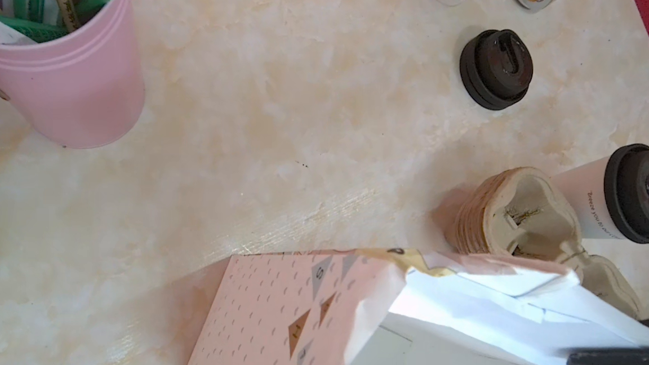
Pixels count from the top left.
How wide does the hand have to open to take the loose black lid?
approx. 3 inches
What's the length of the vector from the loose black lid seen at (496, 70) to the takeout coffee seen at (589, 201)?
approx. 7 inches
